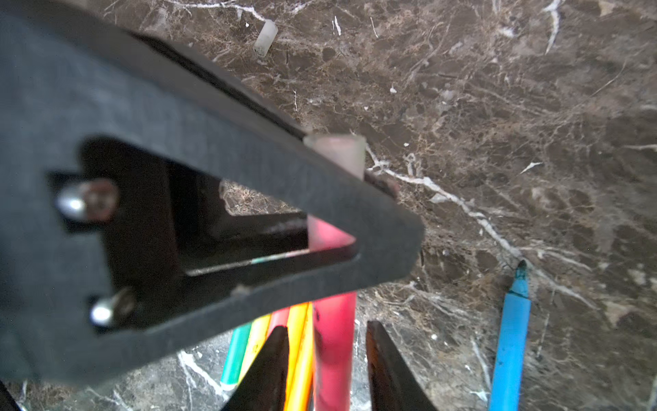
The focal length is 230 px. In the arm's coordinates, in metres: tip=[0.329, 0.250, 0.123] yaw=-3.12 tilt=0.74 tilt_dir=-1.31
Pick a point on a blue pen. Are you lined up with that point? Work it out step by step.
Blue pen: at (507, 375)
Where the gripper would land if lowered vertically: (328, 335)
Gap right in the picture ≈ 0.104 m
Gap up in the picture ≈ -0.040 m
Picture right, in the arm's axes = (cos(yaw), sin(yaw)) = (cos(-3.12), sin(-3.12)) = (-1.000, -0.022)
Picture up, in the arm's axes = (-sin(yaw), cos(yaw)) = (0.022, -1.000)
Move = gap right × picture right + gap up × picture up = 0.104 × (-1.000, -0.022) + (-0.040) × (0.022, -1.000) = (-0.105, 0.038) m
New position = tip + move = (0.329, 0.250) + (-0.105, 0.038) = (0.224, 0.288) m
Distance to move = √((-0.105)² + 0.038²) = 0.112 m
Lined up (within 0.02 m)? 0.112 ≥ 0.02, so no
